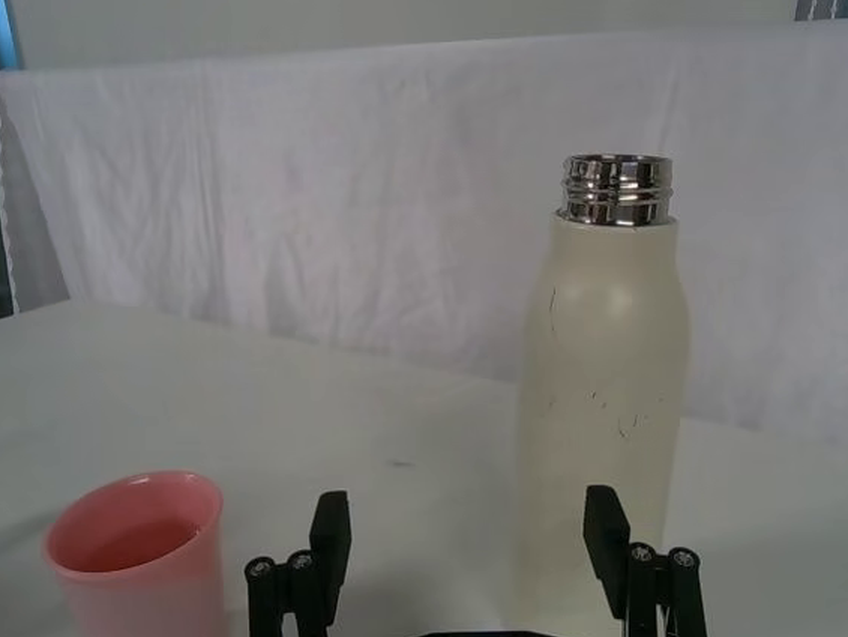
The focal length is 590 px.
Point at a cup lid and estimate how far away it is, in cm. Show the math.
Pixel: (141, 579)
Endpoints: (56, 571), (221, 568)
Span in pixels = sqrt((221 - 56)^2 + (571 - 568)^2) = 165 px
Actual span ≈ 6.2 cm
Distance = focal length * actual span / span in pixels = 590 * 6.2 / 165 = 22.2 cm
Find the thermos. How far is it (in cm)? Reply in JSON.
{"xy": [605, 398], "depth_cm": 21.8}
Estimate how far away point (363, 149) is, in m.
0.629
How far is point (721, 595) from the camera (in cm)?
31.5
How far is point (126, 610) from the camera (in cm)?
22.2
